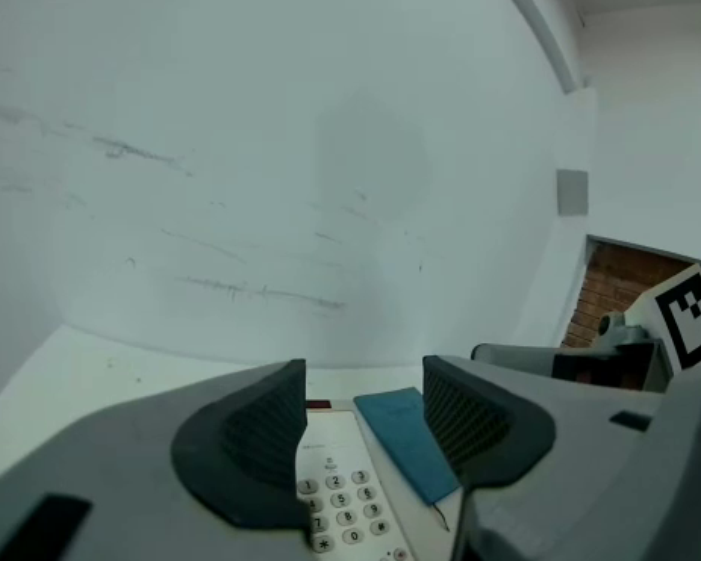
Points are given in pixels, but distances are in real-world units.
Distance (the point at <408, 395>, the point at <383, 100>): 22.7 inches
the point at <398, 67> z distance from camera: 12.7 inches
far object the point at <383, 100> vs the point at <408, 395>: the point at <408, 395>
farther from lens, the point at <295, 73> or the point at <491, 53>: the point at <491, 53>
